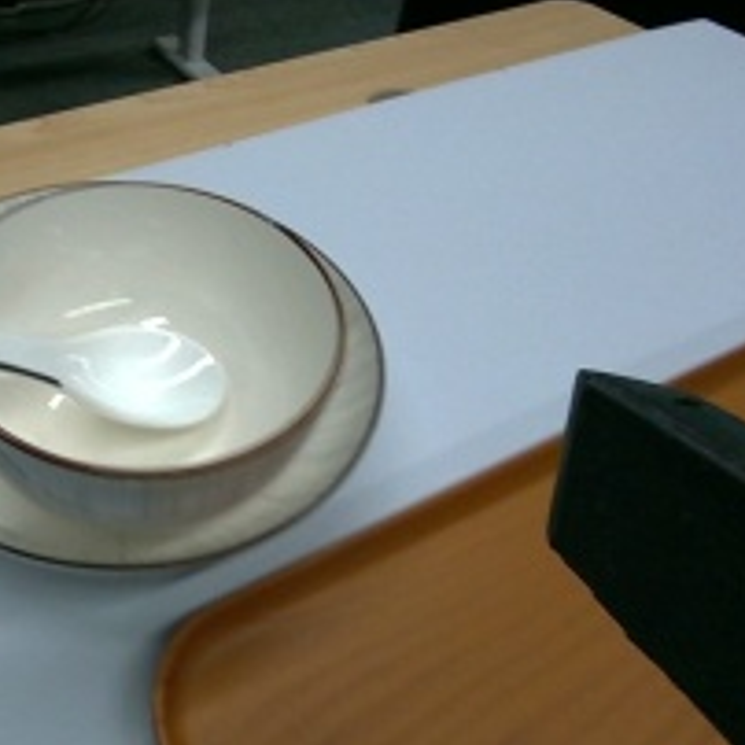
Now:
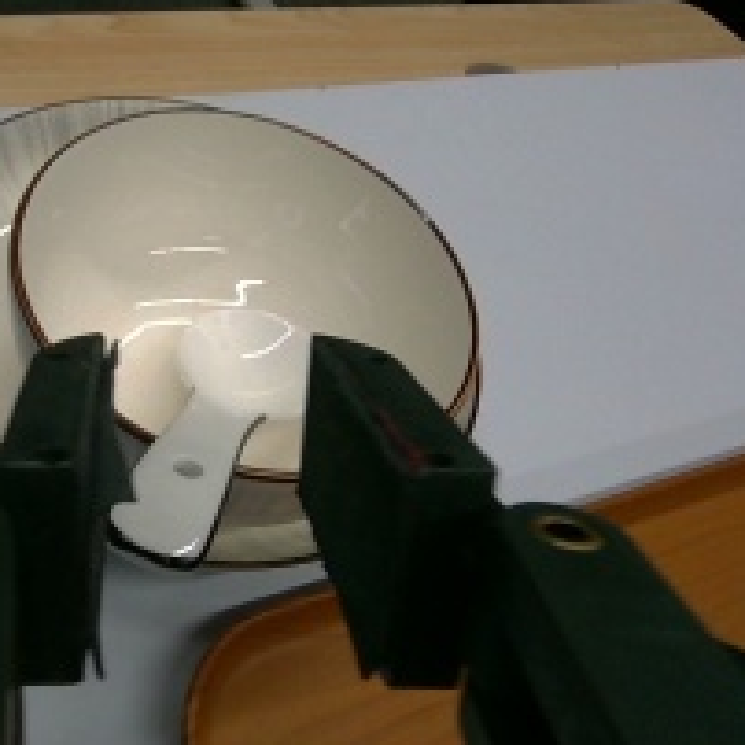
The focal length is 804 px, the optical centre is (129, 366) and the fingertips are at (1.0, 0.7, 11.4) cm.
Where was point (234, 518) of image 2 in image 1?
[166, 518]
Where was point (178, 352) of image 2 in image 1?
[77, 385]
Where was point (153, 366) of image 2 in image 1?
[72, 403]
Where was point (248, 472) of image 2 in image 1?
[151, 473]
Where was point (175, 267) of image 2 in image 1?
[89, 322]
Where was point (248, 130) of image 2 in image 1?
[129, 197]
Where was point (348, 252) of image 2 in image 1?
[232, 279]
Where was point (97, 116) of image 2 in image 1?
[1, 212]
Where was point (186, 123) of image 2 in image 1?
[72, 203]
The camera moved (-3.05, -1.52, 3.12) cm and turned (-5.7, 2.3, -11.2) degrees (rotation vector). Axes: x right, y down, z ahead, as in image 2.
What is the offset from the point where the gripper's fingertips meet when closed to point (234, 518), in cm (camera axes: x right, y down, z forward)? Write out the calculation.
Match in image 1: (166, 518)
Lens distortion: small
Without the rotation = (166, 518) rotated by (5.7, -2.3, 11.2) degrees = (112, 438)
Shift in x = 112 - 234 = -122 px
Pixels from centre = 112 - 129 = -17 px
Depth = (focal length × move right - pixels from centre × move ahead) / shift = (804 × (-3.05) - (-17) × 3.12) / (-122) = (-2452.2 - (-53.04)) / (-122) = -2399.16 / (-122) = 19.7 cm
Right of the camera = (x - centre x) × depth / focal length = (234 - 129) × 19.7 / 804 = 2.6 cm
Down from the camera = (y - centre y) × depth / focal length = (518 - 366) × 19.7 / 804 = 3.7 cm
Offset = (right, down, depth) - fingertips = (2.6, 3.7, 19.7) - (1.0, 0.7, 11.4) = (1.6, 3.0, 8.3) cm
Between the fingers? no
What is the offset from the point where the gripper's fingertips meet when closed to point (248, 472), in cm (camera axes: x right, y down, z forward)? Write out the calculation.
Match in image 1: (151, 473)
Lens distortion: small
Without the rotation = (151, 473) rotated by (5.7, -2.3, 11.2) degrees = (106, 392)
Shift in x = 106 - 248 = -142 px
Pixels from centre = 106 - 129 = -23 px
Depth = (focal length × move right - pixels from centre × move ahead) / shift = (804 × (-3.05) - (-23) × 3.12) / (-142) = (-2452.2 - (-71.76)) / (-142) = -2380.44 / (-142) = 16.8 cm
Right of the camera = (x - centre x) × depth / focal length = (248 - 129) × 16.8 / 804 = 2.5 cm
Down from the camera = (y - centre y) × depth / focal length = (472 - 366) × 16.8 / 804 = 2.2 cm
Offset = (right, down, depth) - fingertips = (2.5, 2.2, 16.8) - (1.0, 0.7, 11.4) = (1.5, 1.5, 5.4) cm
Between the fingers? no
